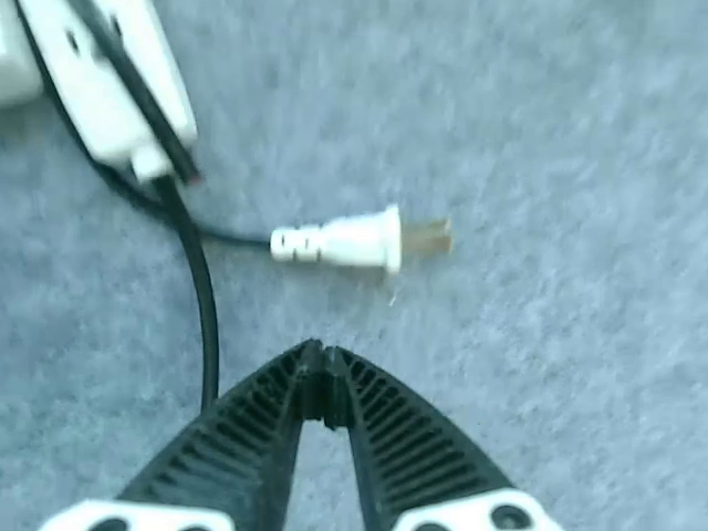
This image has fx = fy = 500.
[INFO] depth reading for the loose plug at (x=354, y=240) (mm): 147
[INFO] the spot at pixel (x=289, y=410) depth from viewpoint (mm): 102
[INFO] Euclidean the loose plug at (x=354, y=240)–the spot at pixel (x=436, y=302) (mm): 40
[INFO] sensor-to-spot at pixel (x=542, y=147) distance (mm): 169
